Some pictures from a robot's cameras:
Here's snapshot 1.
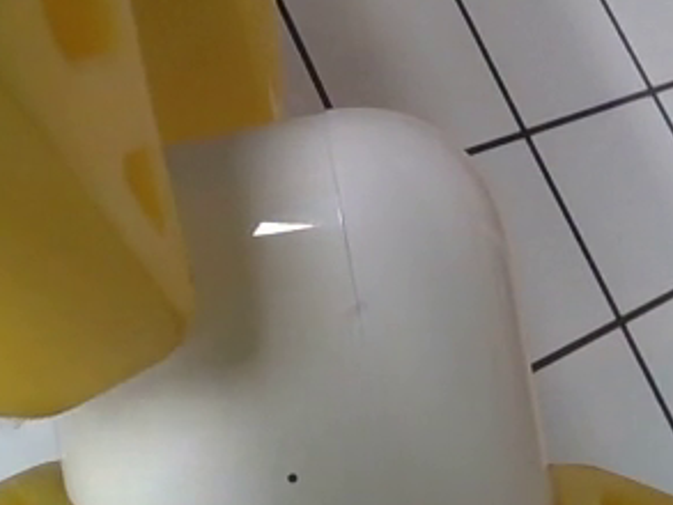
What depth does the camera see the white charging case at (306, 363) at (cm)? 7.4cm
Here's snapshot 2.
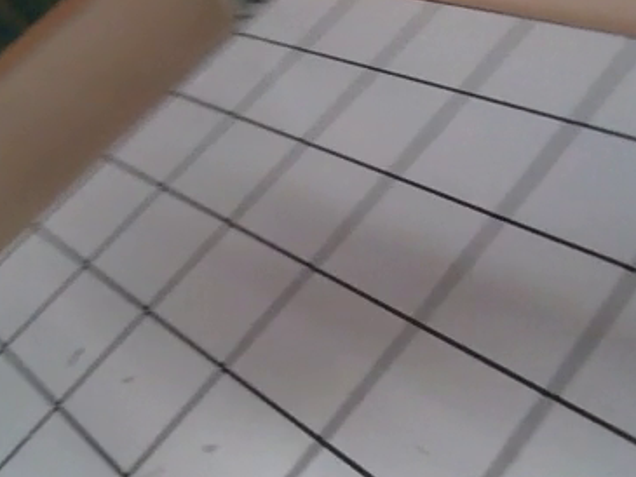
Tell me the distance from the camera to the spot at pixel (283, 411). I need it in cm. 45.2cm
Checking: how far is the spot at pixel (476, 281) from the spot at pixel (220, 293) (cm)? 19.7cm
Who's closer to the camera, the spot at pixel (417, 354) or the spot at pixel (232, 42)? the spot at pixel (417, 354)
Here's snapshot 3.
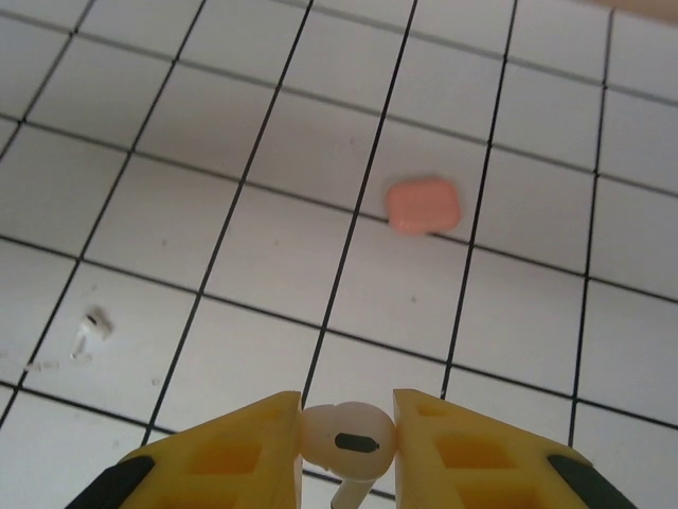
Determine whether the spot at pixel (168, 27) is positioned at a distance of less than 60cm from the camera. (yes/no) yes
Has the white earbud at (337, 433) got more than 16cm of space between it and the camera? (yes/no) no
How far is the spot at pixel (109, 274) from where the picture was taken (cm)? 32.5cm
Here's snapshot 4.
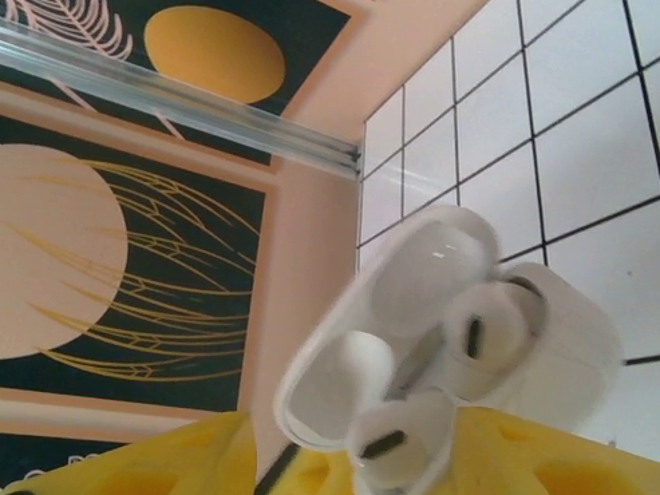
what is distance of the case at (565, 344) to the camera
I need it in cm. 9.4cm
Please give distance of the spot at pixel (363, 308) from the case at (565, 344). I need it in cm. 3.8cm
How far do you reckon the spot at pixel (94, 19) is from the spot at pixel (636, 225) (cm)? 62.2cm
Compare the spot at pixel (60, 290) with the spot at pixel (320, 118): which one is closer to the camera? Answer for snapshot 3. the spot at pixel (60, 290)
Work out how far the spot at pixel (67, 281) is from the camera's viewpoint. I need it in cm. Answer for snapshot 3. 32.2cm
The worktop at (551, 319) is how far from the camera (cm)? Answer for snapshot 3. 33.5cm
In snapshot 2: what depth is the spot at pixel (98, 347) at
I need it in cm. 54.3cm
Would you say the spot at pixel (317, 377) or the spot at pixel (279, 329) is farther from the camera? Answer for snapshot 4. the spot at pixel (279, 329)
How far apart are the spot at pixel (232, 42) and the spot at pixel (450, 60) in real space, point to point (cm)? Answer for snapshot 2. 26.0cm
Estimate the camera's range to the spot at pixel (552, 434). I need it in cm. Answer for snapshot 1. 39.5cm
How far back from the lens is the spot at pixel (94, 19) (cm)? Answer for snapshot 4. 63.3cm
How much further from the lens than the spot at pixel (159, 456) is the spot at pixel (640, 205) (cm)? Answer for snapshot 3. 30.5cm
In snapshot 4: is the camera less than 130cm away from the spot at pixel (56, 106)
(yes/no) yes
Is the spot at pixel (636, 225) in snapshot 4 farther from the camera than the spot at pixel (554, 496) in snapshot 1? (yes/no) yes
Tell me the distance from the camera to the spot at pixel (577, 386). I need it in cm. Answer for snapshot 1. 40.9cm
